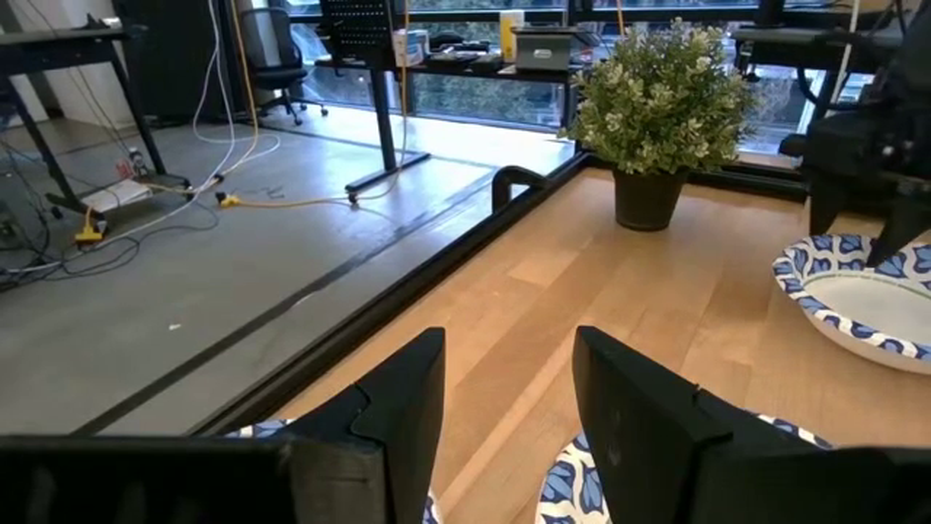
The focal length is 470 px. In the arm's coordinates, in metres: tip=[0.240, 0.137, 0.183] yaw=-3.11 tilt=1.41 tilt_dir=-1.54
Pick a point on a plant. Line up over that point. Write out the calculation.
Plant: pixel (658, 122)
Where the gripper would land: below the image
Offset right in the image ≈ 0.180 m
Offset up in the image ≈ 0.398 m
Image right, in the arm's axes = (cos(yaw), sin(yaw)) = (cos(-3.11), sin(-3.11)) = (-1.000, -0.032)
Image up, in the arm's axes = (-sin(yaw), cos(yaw)) = (0.032, -1.000)
Move = offset right × image right + offset up × image up = 0.180 × (-1.000, -0.032) + 0.398 × (0.032, -1.000) = (-0.167, -0.404) m
Goal = tip + move = (0.240, 0.137) + (-0.167, -0.404) = (0.073, -0.267) m
Length of the move = √((-0.167)² + (-0.404)²) = 0.437 m
Lined up already (within 0.02 m)? 0.437 ≥ 0.02, so no
